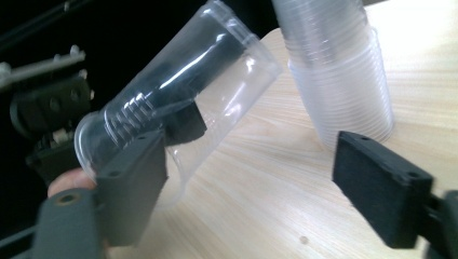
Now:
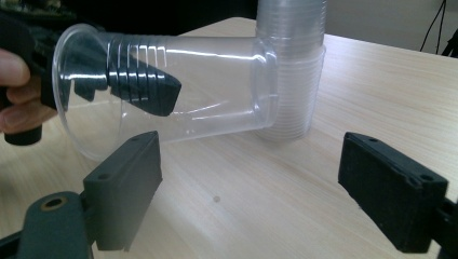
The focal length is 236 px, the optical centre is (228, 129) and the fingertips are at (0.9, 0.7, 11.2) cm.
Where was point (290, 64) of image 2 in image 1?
[338, 66]
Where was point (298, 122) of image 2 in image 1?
[377, 122]
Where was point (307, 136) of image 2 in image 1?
[394, 135]
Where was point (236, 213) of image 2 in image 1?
[328, 253]
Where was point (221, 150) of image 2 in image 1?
[295, 179]
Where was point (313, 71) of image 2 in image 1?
[372, 61]
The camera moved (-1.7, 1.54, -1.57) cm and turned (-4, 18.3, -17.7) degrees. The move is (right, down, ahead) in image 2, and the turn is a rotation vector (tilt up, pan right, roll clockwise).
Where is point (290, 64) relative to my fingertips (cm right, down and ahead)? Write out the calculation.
In image 1: (338, 66)
Lens distortion: small, but there's too little parallax to triangulate reliably
Depth by eye ~ 20.1 cm
Right of the camera = (x - centre x) * depth / focal length = (290 - 228) * 20.1 / 236 = 5.3 cm
Down from the camera = (y - centre y) * depth / focal length = (64 - 129) * 20.1 / 236 = -5.5 cm
From the fingertips = (right, down, depth) - fingertips = (5.3, -5.5, 20.1) - (0.9, 0.7, 11.2) = (4.4, -6.2, 8.9) cm
Would the fingertips close on that exact spot? no
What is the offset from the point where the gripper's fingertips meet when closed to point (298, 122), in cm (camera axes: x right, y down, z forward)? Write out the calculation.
In image 1: (377, 122)
Lens distortion: small
Corrected for the turn = (377, 122) rotated by (4, -18.3, 17.7) degrees = (286, 137)
Disparity in y = 137 - 122 = 15 px
Pixels from centre = 137 - 129 = 8 px
Depth = (focal length * move down - pixels from centre * move ahead) / disparity = (236 * 1.54 - 8 * (-1.57)) / 15 = (363.44 - (-12.56)) / 15 = 376 / 15 = 25.1 cm
Right of the camera = (x - centre x) * depth / focal length = (298 - 228) * 25.1 / 236 = 7.4 cm
Down from the camera = (y - centre y) * depth / focal length = (122 - 129) * 25.1 / 236 = -0.7 cm
From the fingertips = (right, down, depth) - fingertips = (7.4, -0.7, 25.1) - (0.9, 0.7, 11.2) = (6.5, -1.4, 13.9) cm
Would the fingertips close on that exact spot? no
